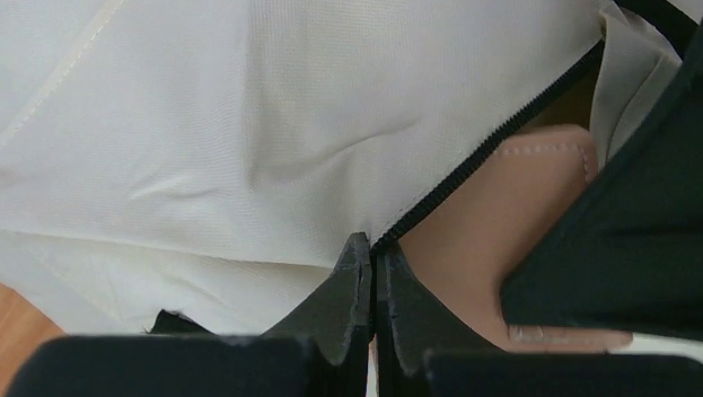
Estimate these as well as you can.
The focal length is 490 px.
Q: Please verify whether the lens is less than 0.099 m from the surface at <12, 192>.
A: no
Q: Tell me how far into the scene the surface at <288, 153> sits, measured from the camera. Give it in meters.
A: Roughly 0.211 m.
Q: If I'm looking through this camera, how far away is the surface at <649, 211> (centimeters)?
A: Approximately 11.1 cm.
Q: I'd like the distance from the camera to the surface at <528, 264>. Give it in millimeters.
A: 131 mm from the camera.
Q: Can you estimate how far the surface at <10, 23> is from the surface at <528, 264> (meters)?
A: Just about 0.249 m.
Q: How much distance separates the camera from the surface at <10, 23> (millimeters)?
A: I'd say 230 mm.
